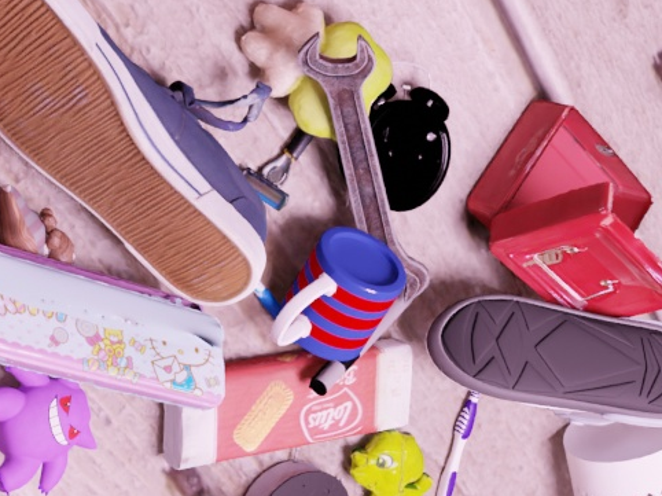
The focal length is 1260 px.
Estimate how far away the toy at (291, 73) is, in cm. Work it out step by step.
Edges: (277, 5), (365, 114)
Physical size ≈ 10.5 cm
Size in the image = √((365 − 277)² + (114 − 5)²) = 140 px
Depth = focal length × physical size ÷ size in the image = 1260 × 10.5 ÷ 140 = 94.5 cm
